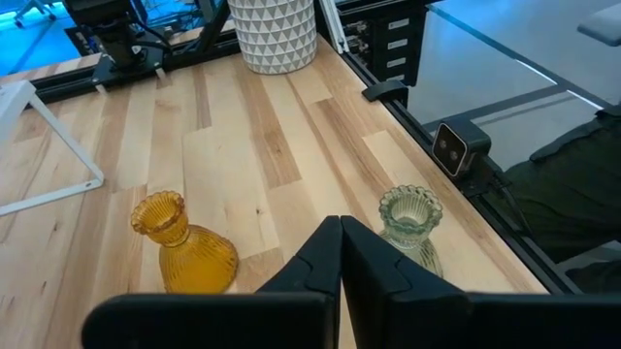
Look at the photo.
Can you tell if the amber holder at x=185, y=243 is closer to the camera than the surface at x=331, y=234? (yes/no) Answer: No.
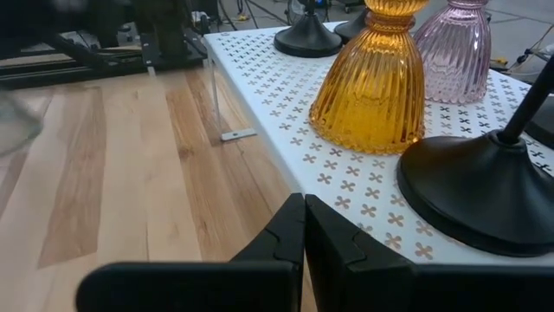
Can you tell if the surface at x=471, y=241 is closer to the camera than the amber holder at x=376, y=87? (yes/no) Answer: Yes.
